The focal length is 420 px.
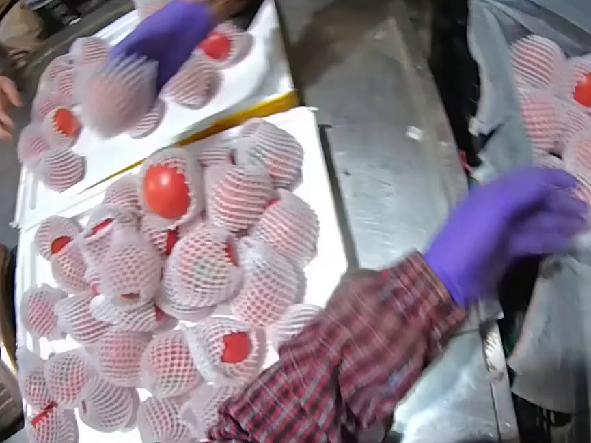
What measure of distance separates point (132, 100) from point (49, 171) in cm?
41.3

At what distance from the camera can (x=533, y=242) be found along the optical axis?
0.290m

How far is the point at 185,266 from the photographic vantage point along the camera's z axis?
450 millimetres

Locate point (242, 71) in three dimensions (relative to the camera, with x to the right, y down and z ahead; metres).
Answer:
(-0.095, -0.254, 0.677)

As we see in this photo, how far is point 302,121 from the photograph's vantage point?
571 millimetres

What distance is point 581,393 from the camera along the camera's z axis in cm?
29.2

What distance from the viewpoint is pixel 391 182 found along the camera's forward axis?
0.571 m

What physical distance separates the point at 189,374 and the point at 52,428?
0.294m

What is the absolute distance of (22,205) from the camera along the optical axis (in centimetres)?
74.3

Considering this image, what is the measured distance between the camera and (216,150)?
1.842 feet

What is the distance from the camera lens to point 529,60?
49.5 centimetres

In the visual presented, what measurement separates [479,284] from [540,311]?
15.2cm

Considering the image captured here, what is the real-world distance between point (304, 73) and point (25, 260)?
0.615 meters

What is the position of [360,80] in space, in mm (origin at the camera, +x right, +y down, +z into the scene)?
(99, -235, 659)

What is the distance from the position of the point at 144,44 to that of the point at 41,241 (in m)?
0.391

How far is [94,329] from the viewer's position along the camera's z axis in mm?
545

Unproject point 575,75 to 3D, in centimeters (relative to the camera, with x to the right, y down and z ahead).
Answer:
(36.9, -21.4, 45.5)
